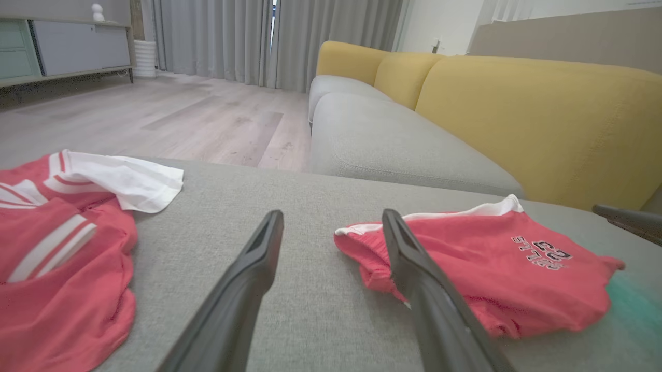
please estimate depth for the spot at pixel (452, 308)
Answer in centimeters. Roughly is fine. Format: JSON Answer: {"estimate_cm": 6}
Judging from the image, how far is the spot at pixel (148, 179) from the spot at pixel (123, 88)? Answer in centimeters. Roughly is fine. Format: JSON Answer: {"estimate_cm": 256}
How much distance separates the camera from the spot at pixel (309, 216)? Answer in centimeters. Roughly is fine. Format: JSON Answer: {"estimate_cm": 29}
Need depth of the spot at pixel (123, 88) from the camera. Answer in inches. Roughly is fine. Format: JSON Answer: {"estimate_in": 84}
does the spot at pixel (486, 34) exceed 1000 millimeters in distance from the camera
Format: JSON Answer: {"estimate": true}
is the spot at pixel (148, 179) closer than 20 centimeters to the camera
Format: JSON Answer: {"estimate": false}
